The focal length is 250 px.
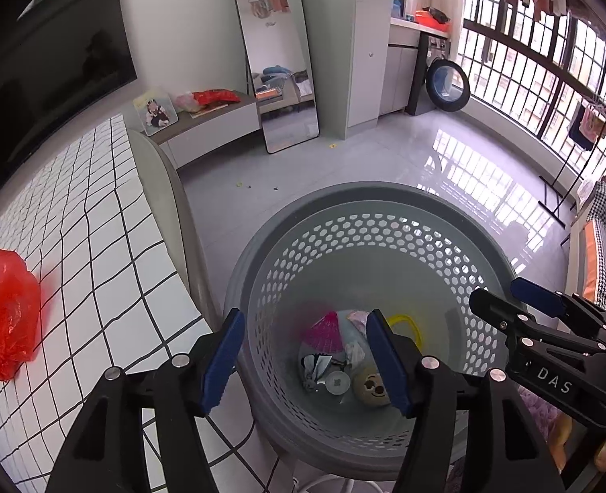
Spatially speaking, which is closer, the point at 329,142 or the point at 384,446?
the point at 384,446

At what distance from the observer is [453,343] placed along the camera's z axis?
0.24 metres

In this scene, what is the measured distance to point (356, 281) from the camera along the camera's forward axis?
352mm

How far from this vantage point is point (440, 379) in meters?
0.06

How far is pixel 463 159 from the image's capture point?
153.3 cm

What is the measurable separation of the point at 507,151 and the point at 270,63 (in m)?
2.35

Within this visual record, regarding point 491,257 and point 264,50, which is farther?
point 264,50

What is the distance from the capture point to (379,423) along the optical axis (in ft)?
0.92

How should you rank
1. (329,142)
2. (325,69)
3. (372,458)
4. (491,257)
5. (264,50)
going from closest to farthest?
(372,458) → (491,257) → (264,50) → (325,69) → (329,142)

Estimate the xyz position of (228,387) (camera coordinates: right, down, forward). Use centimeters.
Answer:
(-4.3, 7.9, 11.9)

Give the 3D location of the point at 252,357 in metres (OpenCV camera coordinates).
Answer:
(-0.035, 0.077, 0.157)

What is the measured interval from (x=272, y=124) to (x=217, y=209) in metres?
0.64

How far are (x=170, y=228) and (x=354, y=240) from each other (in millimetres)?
204

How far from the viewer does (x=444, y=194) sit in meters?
1.28

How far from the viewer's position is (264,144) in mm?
1554

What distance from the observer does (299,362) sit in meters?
0.37

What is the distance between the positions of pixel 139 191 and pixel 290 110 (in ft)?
4.70

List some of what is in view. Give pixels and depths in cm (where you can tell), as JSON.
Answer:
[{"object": "low cabinet", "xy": [209, 126], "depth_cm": 111.9}, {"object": "crumpled red plastic bag", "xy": [8, 311]}, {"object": "white grid cloth", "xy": [93, 230]}, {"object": "washing machine", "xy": [446, 81], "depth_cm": 164.2}, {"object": "leaning mirror", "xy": [282, 62]}, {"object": "yellow ring", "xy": [406, 323]}]
